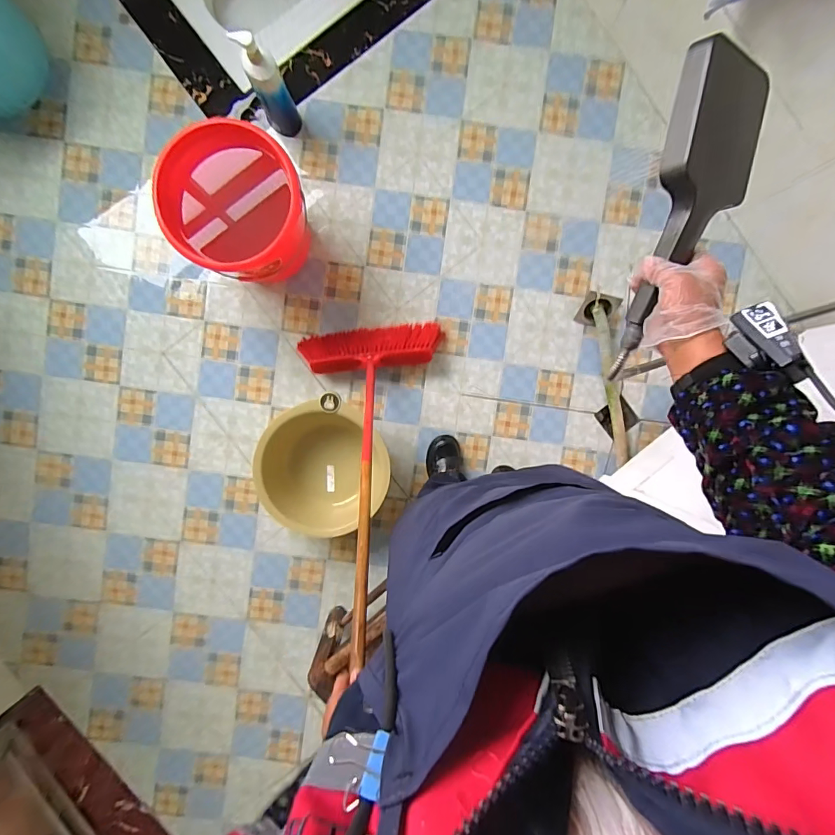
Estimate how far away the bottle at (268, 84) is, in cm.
101.0
